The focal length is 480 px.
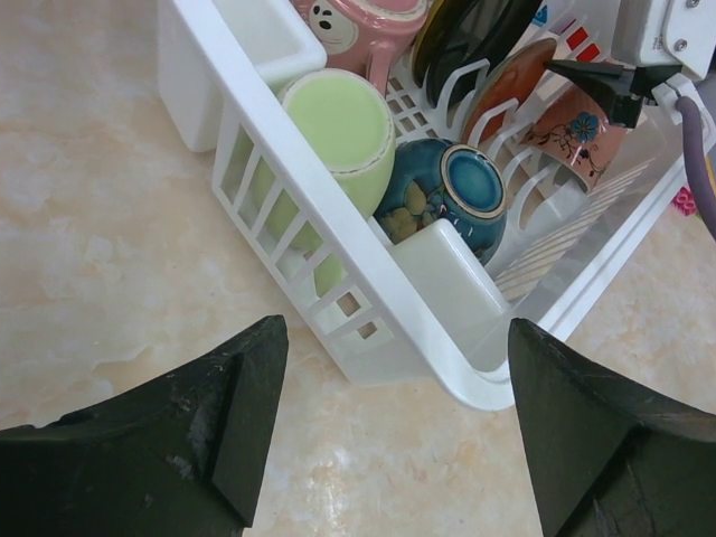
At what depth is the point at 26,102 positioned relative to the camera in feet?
1.020

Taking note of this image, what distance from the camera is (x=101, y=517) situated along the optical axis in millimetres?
62

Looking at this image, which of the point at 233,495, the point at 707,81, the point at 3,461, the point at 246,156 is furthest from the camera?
the point at 707,81

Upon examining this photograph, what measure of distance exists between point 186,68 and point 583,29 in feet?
1.269

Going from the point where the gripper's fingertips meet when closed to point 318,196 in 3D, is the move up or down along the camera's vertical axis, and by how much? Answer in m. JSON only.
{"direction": "up", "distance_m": 0.049}

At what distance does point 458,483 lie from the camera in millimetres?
343

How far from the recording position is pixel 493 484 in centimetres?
35.5

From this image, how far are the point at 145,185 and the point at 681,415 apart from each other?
324mm

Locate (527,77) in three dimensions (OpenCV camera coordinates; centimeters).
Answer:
(14.8, -16.6, 41.0)

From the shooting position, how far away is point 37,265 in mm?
281

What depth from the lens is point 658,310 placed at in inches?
20.80

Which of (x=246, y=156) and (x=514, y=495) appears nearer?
(x=246, y=156)

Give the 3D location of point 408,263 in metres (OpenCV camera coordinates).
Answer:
(0.032, -0.003, 0.294)

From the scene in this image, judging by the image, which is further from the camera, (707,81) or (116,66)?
(707,81)

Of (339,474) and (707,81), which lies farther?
(707,81)

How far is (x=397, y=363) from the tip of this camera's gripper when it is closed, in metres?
0.105

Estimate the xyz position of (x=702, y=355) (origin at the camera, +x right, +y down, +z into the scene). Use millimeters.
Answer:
(406, 102, 536)

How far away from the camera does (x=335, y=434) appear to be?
0.318 metres

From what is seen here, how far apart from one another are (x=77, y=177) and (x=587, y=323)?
17.57 inches

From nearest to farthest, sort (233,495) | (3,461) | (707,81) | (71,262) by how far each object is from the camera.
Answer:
(3,461) → (233,495) → (71,262) → (707,81)

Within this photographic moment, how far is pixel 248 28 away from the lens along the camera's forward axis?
11.14 inches

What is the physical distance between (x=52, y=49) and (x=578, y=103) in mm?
403

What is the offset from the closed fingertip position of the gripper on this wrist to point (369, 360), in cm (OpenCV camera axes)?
(-0.4, 3.4, 12.9)

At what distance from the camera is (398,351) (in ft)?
0.787

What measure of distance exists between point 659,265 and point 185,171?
0.541m

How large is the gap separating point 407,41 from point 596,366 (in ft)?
0.901

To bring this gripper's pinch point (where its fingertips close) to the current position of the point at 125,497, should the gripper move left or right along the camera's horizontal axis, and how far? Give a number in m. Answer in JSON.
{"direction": "left", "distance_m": 0.041}
